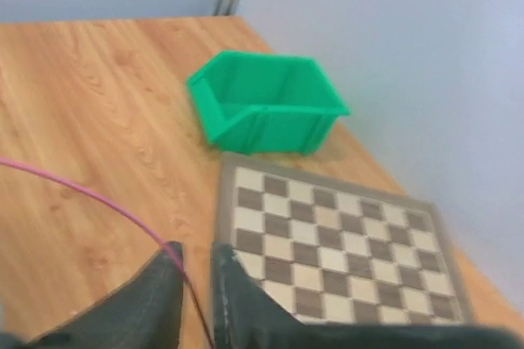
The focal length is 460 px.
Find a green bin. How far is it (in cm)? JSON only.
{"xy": [276, 112], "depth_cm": 53.7}
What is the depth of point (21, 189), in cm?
46.3
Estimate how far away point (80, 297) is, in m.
0.405
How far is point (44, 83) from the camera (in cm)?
57.8
